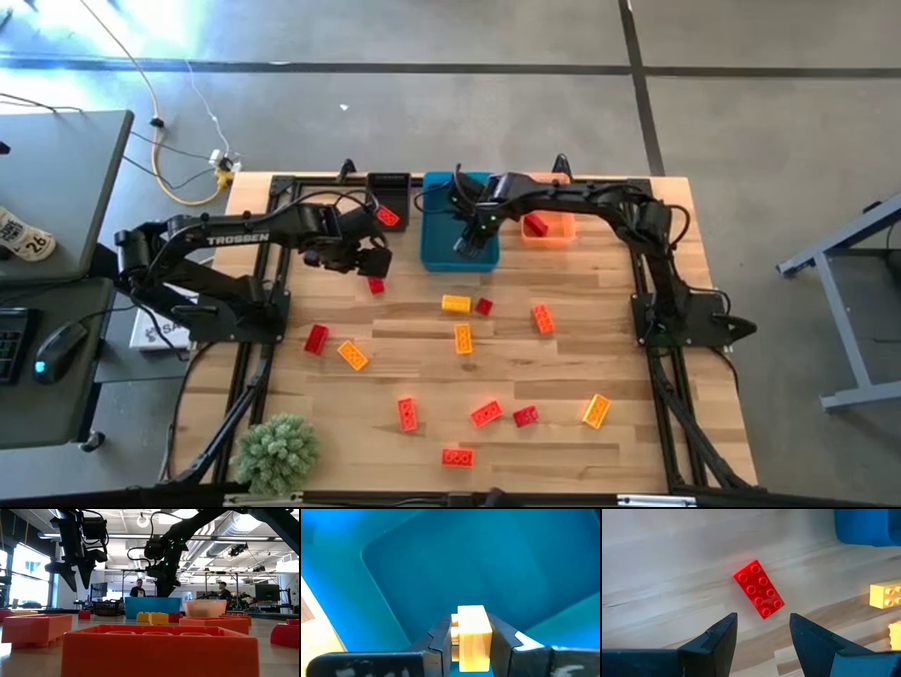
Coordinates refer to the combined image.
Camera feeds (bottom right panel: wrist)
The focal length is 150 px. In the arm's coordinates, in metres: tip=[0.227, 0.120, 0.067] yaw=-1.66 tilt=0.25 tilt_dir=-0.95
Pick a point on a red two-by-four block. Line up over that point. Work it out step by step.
Red two-by-four block: at (758, 588)
Spot straight below the gripper: (750, 600)
Error right in the picture ≈ 0.009 m
Error up in the picture ≈ 0.014 m
Picture right, in the arm's axes = (cos(yaw), sin(yaw)) = (cos(-1.66), sin(-1.66)) = (-0.089, -0.996)
Picture up, in the arm's axes = (-sin(yaw), cos(yaw)) = (0.996, -0.089)
Move = error right × picture right + error up × picture up = 0.009 × (-0.089, -0.996) + 0.014 × (0.996, -0.089) = (0.013, -0.010) m
Goal = tip + move = (0.227, 0.120) + (0.013, -0.010) = (0.240, 0.110) m
Length of the move = √(0.013² + (-0.010)²) = 0.016 m
Lined up before moving (within 0.02 m)? 0.016 < 0.02, so yes
